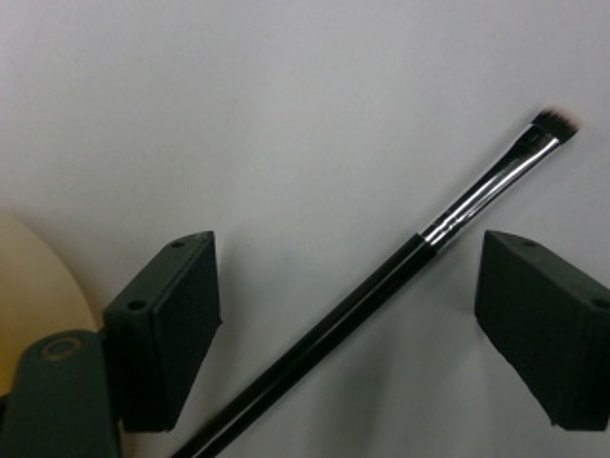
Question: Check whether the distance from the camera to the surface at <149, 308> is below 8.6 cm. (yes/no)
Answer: yes

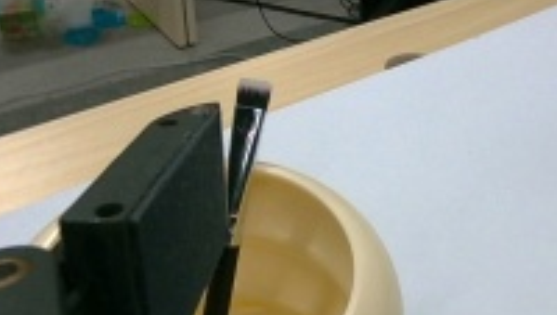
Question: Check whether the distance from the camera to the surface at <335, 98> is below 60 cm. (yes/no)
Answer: yes

